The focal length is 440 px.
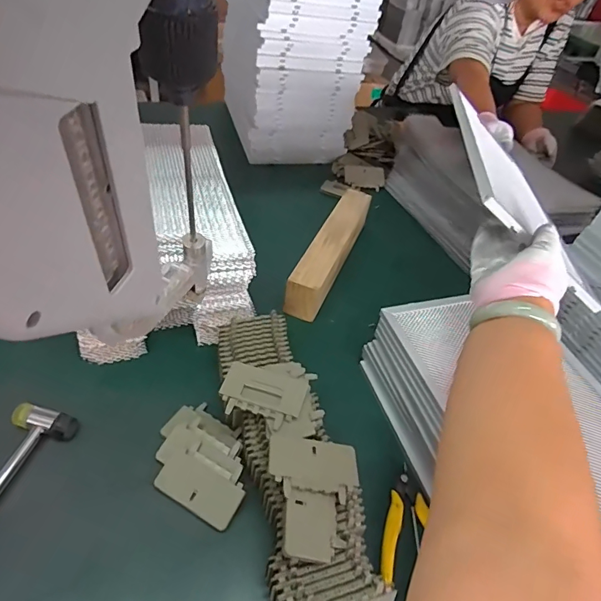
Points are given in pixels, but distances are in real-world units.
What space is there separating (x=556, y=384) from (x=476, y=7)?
1.055 metres

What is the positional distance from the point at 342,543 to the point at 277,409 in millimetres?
132

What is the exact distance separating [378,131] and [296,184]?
251mm

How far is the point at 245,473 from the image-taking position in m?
0.439

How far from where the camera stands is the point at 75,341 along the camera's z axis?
0.519 m

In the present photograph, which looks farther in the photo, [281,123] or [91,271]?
[281,123]

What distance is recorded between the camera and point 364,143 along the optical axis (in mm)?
943

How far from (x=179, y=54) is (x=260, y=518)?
0.402 meters

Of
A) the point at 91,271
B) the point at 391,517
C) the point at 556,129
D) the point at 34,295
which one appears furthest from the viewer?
the point at 556,129

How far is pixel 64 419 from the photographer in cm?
45.3

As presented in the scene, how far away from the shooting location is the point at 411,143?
0.858 metres

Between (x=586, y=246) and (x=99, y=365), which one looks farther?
(x=586, y=246)

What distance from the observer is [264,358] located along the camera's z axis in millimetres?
509

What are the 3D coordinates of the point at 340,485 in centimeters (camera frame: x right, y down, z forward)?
(3.7, 16.8, 39.7)

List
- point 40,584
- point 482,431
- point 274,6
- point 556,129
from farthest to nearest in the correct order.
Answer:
1. point 556,129
2. point 274,6
3. point 40,584
4. point 482,431

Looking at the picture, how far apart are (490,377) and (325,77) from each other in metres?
0.703

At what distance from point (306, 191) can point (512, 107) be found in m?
0.775

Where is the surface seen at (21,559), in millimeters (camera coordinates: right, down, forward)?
(-240, 223, 375)

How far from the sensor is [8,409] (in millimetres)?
466

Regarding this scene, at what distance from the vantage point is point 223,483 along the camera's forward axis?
434 millimetres

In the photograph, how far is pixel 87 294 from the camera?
0.440ft

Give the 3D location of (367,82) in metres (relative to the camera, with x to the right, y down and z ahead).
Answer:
(0.387, -1.252, 2.501)

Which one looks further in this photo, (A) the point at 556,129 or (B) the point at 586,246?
(A) the point at 556,129
